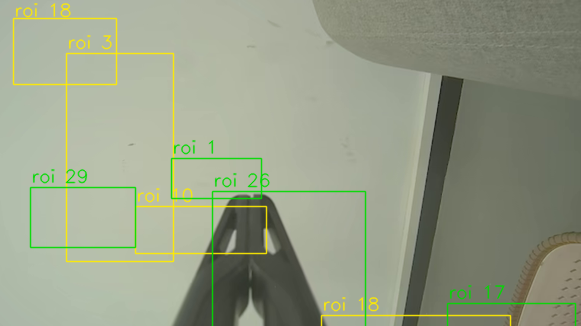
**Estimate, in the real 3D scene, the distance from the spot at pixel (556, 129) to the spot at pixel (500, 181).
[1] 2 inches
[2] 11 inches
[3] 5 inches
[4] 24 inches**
[3] 5 inches

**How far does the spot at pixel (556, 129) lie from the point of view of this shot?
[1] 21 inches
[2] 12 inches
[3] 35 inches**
[1] 21 inches

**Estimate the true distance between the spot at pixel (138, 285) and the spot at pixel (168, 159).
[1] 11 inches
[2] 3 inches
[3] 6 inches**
[1] 11 inches

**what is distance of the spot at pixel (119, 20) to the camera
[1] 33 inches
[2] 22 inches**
[2] 22 inches

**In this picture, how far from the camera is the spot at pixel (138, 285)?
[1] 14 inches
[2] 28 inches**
[2] 28 inches

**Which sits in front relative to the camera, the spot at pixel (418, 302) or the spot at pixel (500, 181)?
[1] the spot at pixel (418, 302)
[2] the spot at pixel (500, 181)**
[2] the spot at pixel (500, 181)

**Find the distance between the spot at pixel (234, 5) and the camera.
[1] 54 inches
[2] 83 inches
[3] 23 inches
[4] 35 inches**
[3] 23 inches

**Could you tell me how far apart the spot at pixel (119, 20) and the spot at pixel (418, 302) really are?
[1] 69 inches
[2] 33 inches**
[2] 33 inches

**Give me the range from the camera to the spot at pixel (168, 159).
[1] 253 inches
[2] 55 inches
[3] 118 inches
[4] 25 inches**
[4] 25 inches

